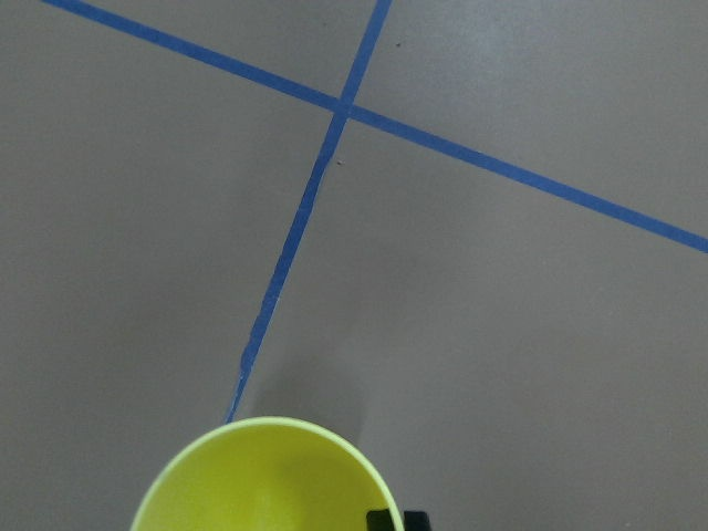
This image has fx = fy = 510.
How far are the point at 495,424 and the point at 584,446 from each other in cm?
7.0
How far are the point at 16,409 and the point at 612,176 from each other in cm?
46.2
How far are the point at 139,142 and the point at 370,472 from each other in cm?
28.6
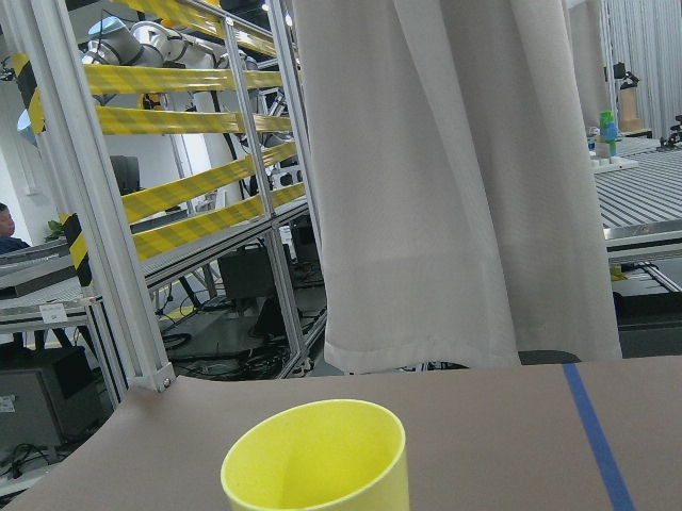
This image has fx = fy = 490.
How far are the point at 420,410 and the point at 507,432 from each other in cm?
7.1
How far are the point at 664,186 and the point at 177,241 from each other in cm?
136.0
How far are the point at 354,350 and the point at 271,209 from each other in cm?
129.1
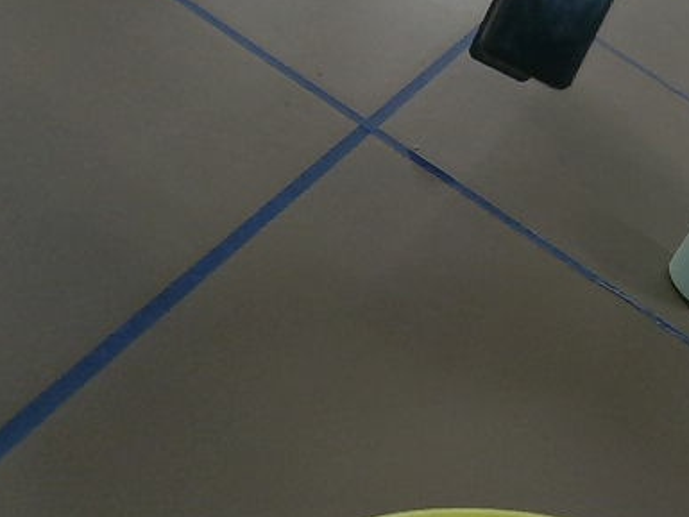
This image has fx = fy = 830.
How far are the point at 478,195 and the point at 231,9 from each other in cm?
24.4
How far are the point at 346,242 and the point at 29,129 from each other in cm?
19.3
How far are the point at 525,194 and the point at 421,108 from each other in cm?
11.0
